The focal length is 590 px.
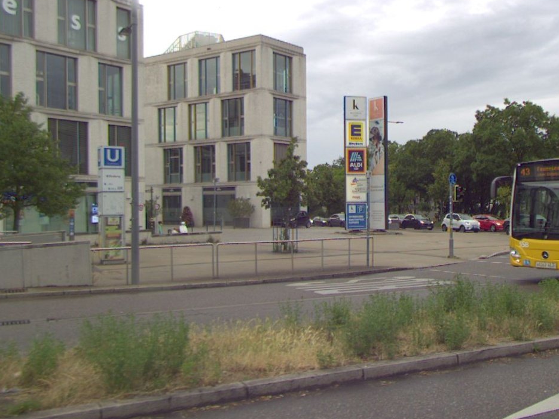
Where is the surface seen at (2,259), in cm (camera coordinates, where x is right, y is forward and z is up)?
(-597, 1325, -102)

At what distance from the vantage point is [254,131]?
5229 centimetres

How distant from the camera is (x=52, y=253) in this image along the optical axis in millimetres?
13682

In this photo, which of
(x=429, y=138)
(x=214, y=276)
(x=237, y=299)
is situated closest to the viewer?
(x=237, y=299)

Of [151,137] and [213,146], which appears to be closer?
[213,146]

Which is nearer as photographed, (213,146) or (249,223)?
(249,223)

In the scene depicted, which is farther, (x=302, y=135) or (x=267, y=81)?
(x=302, y=135)

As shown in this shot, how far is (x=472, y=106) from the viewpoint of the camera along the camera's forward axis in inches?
2626

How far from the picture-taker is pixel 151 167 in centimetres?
6020

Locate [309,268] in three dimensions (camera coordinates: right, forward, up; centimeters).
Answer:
(87, 1649, -157)

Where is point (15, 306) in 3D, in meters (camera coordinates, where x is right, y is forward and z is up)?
(-4.62, 10.80, -1.64)

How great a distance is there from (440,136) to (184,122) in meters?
33.5

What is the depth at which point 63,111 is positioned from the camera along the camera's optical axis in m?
38.6

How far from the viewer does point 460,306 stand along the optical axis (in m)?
8.12

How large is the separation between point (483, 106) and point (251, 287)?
58.5 metres

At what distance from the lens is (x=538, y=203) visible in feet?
51.6

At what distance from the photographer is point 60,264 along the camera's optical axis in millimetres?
13732

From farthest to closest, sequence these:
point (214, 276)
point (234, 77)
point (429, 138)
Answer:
point (429, 138) → point (234, 77) → point (214, 276)

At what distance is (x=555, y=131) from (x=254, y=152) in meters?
33.3

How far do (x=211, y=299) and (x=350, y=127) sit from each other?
1288 inches

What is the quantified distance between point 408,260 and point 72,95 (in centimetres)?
2846

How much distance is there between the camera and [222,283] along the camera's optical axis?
46.2 feet

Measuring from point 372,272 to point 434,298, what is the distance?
339 inches
